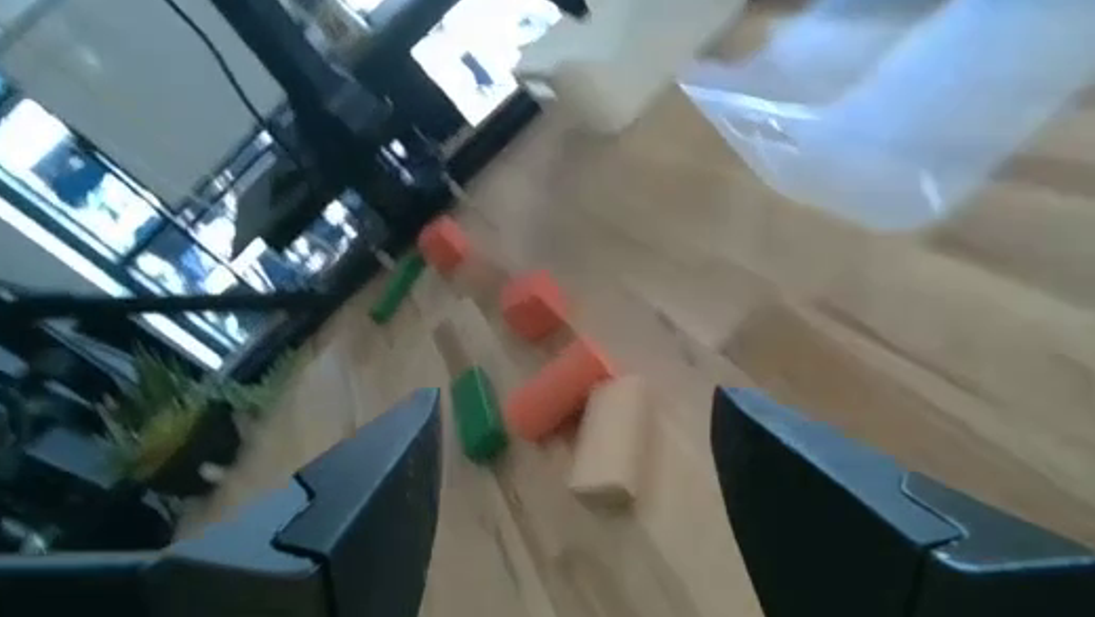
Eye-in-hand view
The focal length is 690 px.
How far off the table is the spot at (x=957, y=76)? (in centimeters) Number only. 5.6
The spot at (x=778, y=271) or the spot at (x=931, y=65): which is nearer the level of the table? spot at (x=778, y=271)
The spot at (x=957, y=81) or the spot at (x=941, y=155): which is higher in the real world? spot at (x=957, y=81)
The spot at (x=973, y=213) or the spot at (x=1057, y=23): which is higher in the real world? spot at (x=1057, y=23)
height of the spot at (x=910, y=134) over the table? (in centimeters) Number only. 5.0
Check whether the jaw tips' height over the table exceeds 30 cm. No
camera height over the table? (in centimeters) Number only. 23.5
